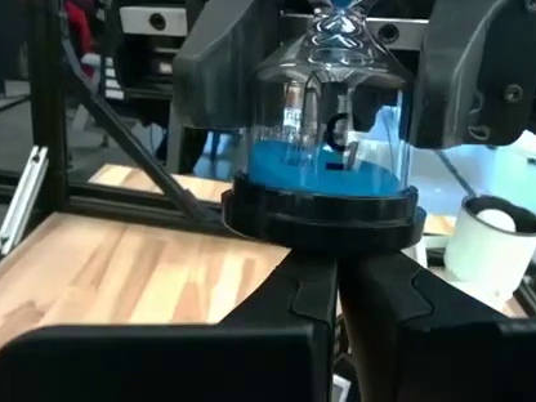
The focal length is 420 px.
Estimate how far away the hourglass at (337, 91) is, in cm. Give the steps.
Real span ≈ 3.5 cm
Edges: (250, 90), (408, 93)
Apparent span = √((408 - 250)² + (93 - 90)²) = 158 px
Distance from the camera = focal length · real span / apparent span = 420 · 3.5 / 158 = 9.3 cm
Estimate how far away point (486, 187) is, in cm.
318.7
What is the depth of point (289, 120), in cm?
8.8
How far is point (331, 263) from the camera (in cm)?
7.9
